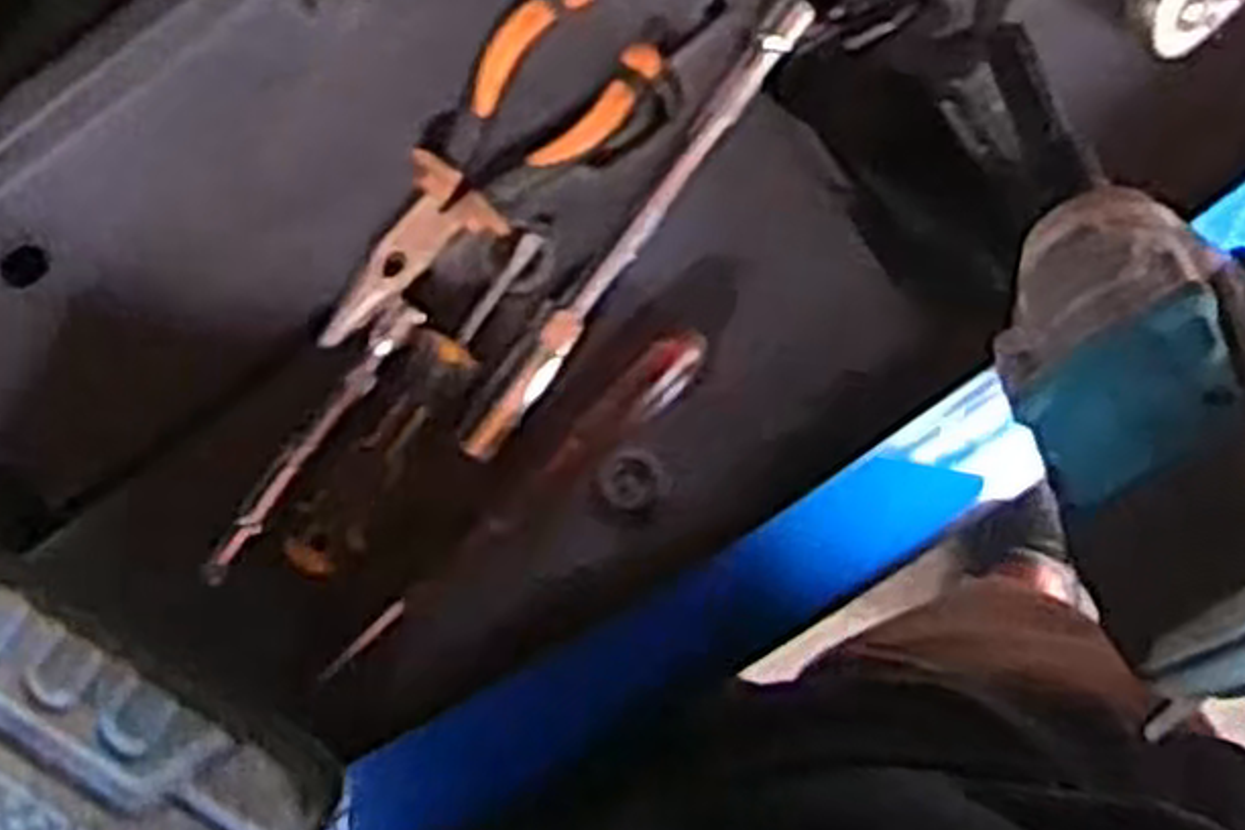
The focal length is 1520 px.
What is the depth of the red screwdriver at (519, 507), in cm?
57.2
